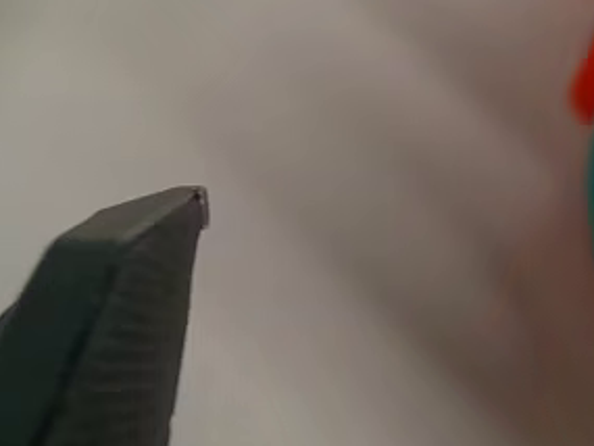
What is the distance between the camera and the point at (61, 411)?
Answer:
0.06 meters
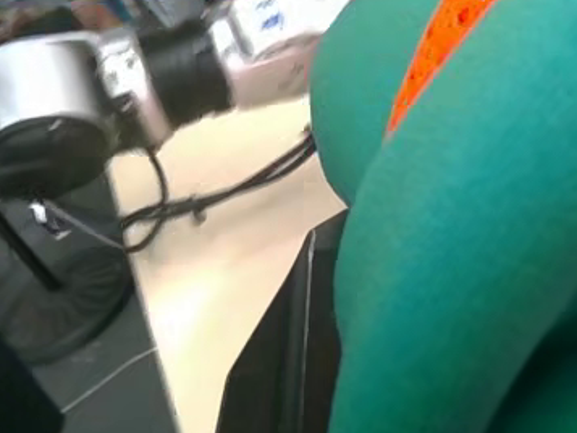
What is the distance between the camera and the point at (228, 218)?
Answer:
0.40 meters
